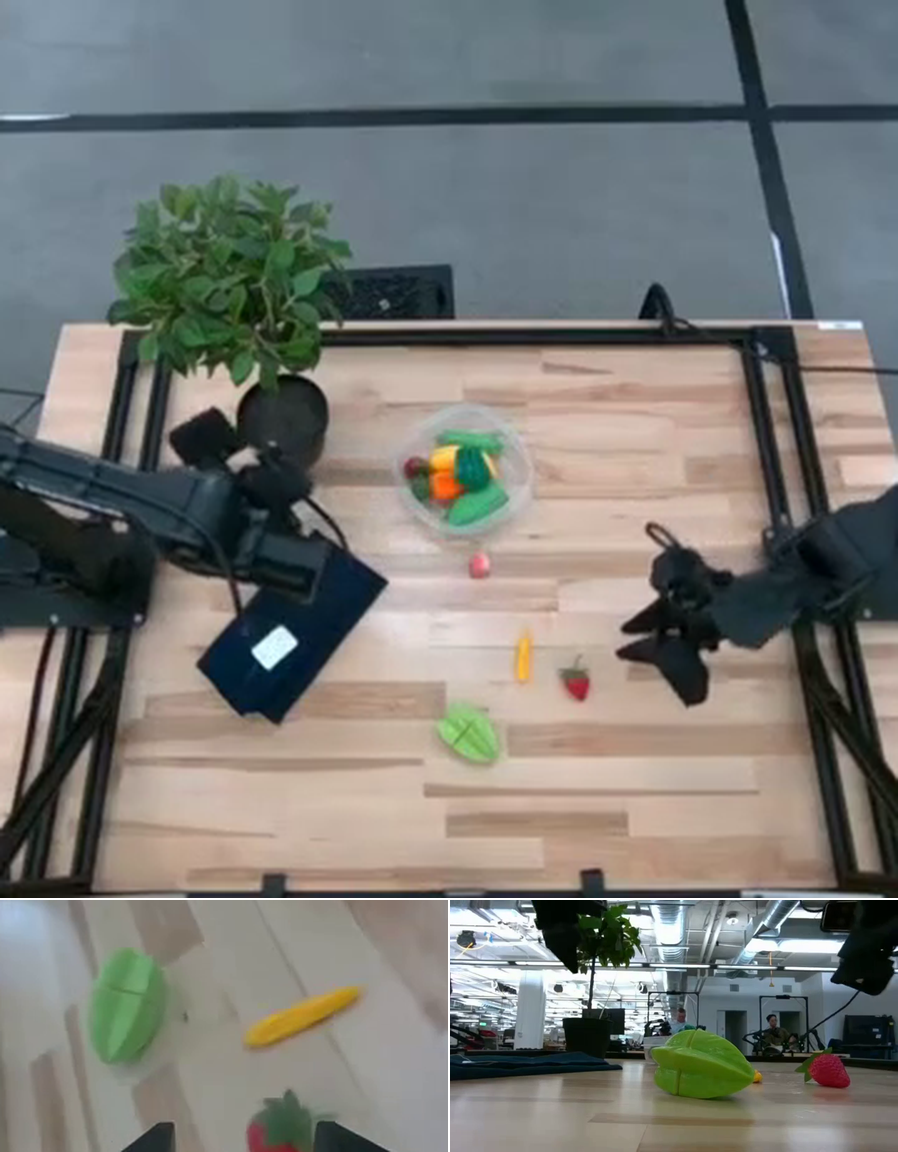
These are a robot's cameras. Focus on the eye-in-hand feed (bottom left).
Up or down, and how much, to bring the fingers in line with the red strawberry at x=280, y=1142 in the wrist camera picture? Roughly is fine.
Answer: down: 0.05m
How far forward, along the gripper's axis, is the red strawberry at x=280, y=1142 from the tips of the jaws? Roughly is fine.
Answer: around 0.09m
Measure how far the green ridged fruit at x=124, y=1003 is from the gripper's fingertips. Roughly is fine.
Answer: around 0.20m
